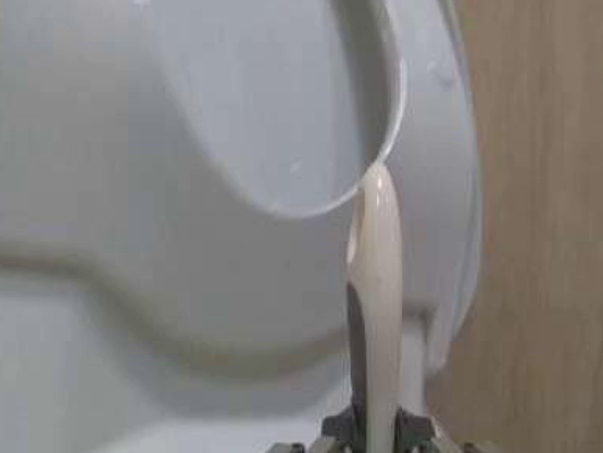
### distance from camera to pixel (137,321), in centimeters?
About 31.4 centimeters from the camera.

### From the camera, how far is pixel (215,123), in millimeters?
It's roughly 398 millimeters from the lens.

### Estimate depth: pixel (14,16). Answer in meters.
Its depth is about 0.263 meters.

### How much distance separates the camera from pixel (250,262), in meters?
I'd say 0.333 meters.

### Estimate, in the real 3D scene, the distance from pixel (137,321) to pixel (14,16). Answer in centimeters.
Straight line: 13.4 centimeters.

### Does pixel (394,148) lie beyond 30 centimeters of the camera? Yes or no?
yes

